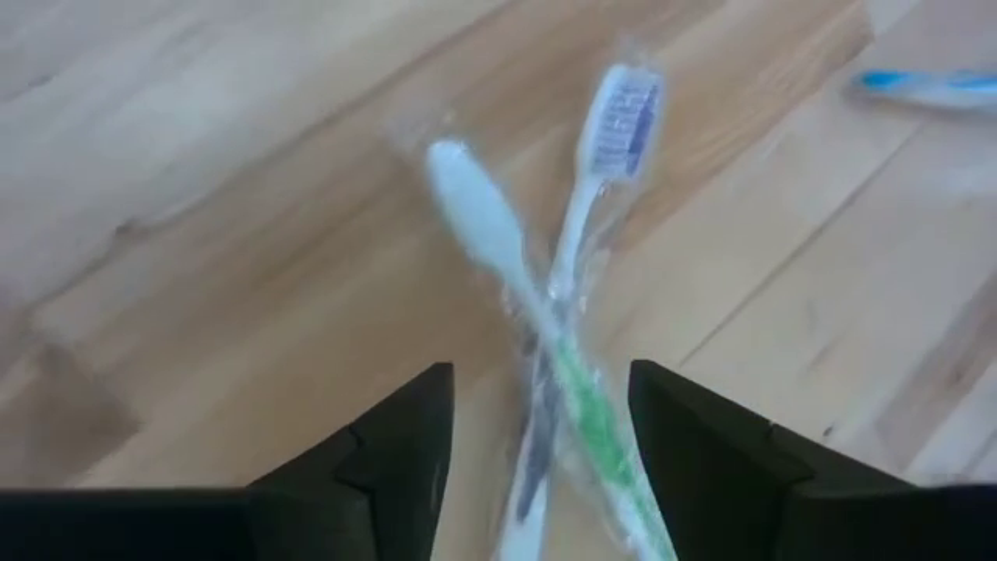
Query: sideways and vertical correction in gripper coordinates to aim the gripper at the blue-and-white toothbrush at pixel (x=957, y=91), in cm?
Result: right 16.7 centimetres, up 6.0 centimetres
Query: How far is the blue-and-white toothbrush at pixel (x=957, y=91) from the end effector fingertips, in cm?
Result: 21.0 centimetres
